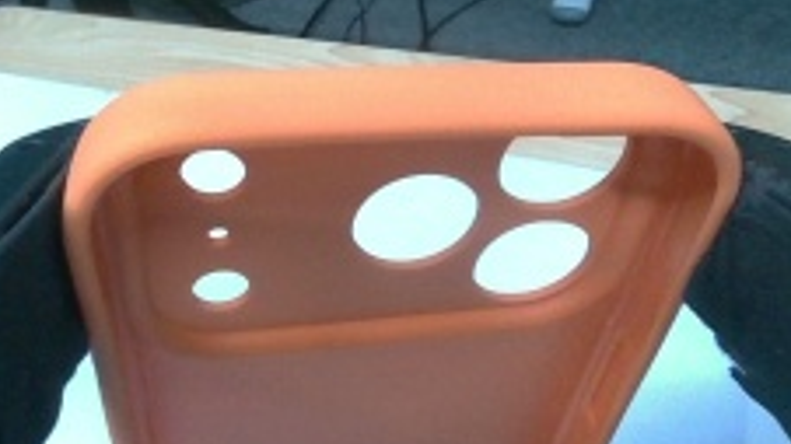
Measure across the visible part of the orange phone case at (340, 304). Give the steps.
Actual size: about 6.7 cm
Edge pixels: (82, 304), (677, 304)
Apparent size = 677 - 82 = 595 px
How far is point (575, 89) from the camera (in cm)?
7.6
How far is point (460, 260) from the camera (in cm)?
9.0
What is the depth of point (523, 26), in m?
1.467
